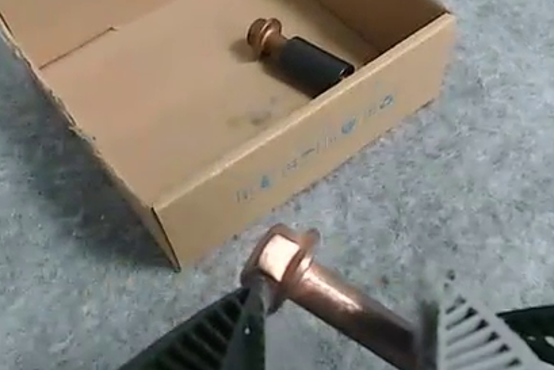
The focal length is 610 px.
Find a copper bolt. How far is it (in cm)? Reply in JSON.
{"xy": [264, 37], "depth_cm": 29.4}
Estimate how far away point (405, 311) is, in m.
0.237
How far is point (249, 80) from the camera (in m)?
0.301
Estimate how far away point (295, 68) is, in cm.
28.8
